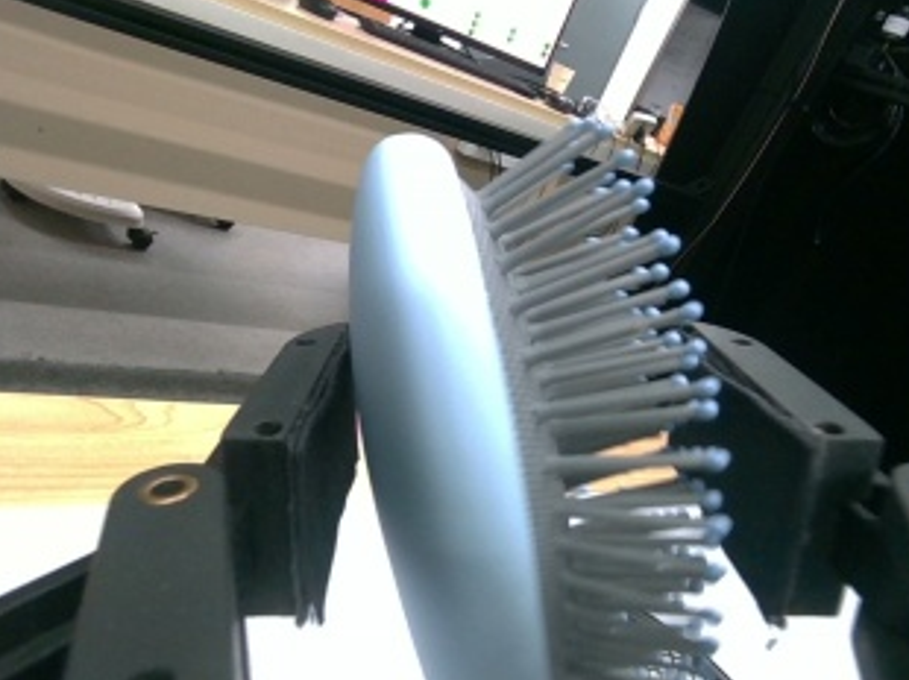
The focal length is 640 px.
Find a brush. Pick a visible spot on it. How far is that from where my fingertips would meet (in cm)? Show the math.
Where the fingertips would meet: at (503, 376), depth ≈ 11.4 cm
Brush: at (529, 359), depth ≈ 7.4 cm
Forward = object depth − fingertip depth = 7.4 − 11.4 = -4.0 cm
Right of the fingertips ≈ 0.0 cm
Down from the fingertips ≈ -0.5 cm
Straight-line distance = √(forward² + right² + down²) = √((-4.0)² + 0.0² + (-0.5)²) = 4.0 cm
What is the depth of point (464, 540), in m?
0.06
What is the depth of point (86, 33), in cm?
101.6
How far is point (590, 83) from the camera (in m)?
4.89
